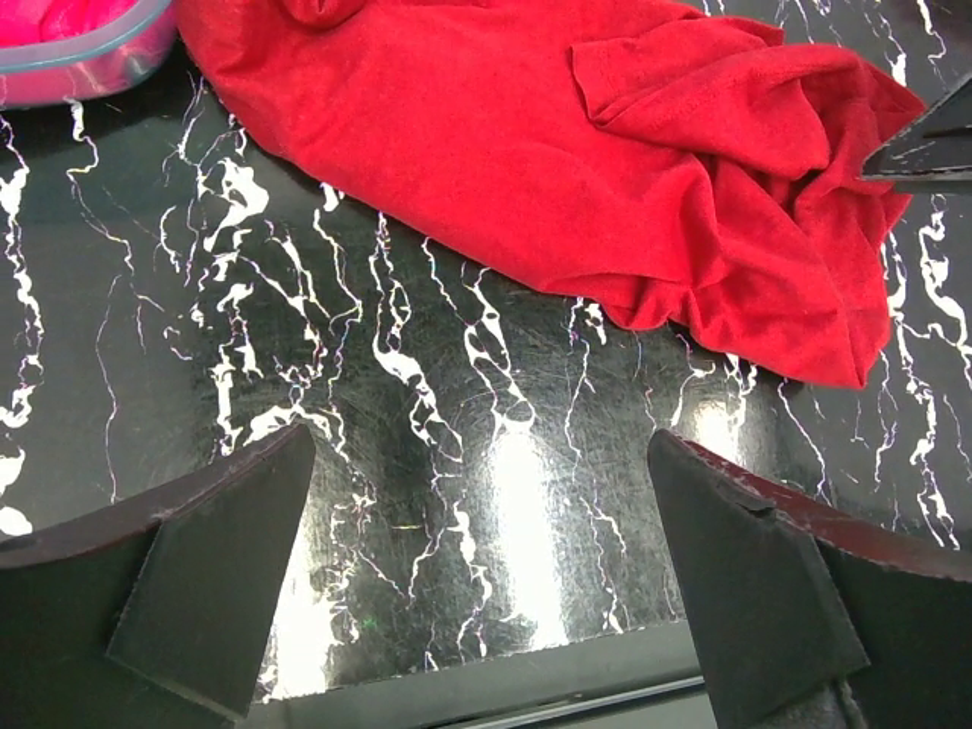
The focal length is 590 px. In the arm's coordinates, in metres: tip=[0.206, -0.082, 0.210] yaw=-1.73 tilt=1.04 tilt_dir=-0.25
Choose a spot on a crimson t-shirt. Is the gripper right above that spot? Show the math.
Crimson t-shirt: pixel (577, 169)
Where the gripper would land: (430, 461)
Error right in the picture ~ 0.081 m
Error up in the picture ~ 0.172 m
Picture right, in the arm's axes = (cos(yaw), sin(yaw)) = (cos(-1.73), sin(-1.73)) = (-0.159, -0.987)
Picture up, in the arm's axes = (-sin(yaw), cos(yaw)) = (0.987, -0.159)
Move = error right * picture right + error up * picture up = 0.081 * (-0.159, -0.987) + 0.172 * (0.987, -0.159) = (0.157, -0.107) m
New position = tip + move = (0.206, -0.082) + (0.157, -0.107) = (0.363, -0.189) m
Distance to move = sqrt(0.157**2 + (-0.107)**2) = 0.190 m
Lined up (within 0.02 m)? 0.190 >= 0.02, so no
